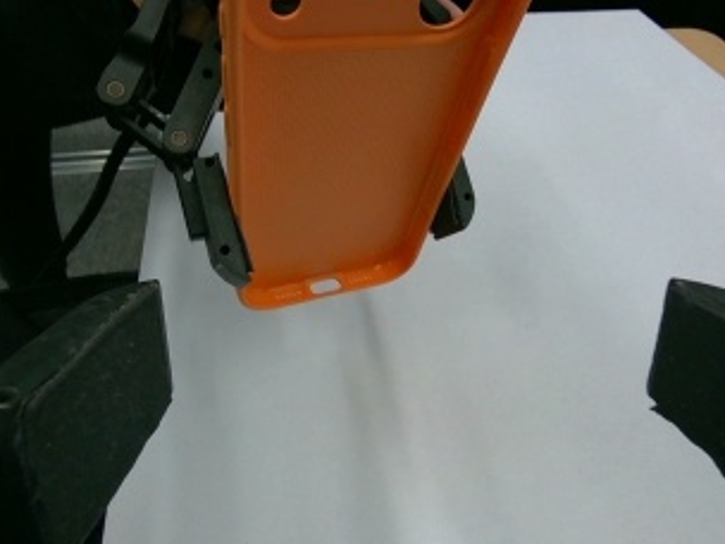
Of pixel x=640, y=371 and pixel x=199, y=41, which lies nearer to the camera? Pixel x=199, y=41
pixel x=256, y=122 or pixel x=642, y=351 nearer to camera Pixel x=256, y=122
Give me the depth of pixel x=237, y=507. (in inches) 8.2 inches
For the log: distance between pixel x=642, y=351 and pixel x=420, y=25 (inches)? 8.5 inches
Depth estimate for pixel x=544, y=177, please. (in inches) 14.3 inches
